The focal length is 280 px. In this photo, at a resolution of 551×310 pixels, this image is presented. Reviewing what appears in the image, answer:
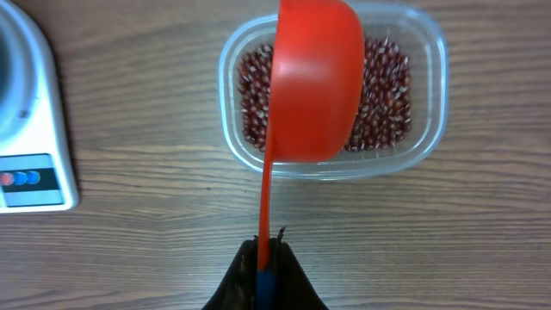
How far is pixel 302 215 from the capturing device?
11.12 inches

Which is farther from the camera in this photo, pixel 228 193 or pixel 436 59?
pixel 228 193

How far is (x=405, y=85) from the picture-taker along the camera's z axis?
0.219 meters

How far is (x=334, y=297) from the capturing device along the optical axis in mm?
291

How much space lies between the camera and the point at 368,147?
227mm

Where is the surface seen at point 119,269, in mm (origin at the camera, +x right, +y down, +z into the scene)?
(-171, 129, 308)

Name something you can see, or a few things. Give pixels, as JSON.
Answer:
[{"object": "clear plastic tub", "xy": [345, 166]}, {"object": "red scoop", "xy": [314, 77]}]

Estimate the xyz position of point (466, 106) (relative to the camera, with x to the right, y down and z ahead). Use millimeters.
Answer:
(178, -44, 256)

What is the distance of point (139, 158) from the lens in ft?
0.946

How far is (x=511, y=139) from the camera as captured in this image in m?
0.256

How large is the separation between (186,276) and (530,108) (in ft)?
1.232

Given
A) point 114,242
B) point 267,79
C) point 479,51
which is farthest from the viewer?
point 114,242

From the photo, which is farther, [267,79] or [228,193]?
[228,193]

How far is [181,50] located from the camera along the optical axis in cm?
27.0

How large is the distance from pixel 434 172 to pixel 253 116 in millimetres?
181

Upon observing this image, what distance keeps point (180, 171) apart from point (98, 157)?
0.090 metres

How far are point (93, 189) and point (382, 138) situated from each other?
294 mm

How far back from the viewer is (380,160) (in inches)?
7.93
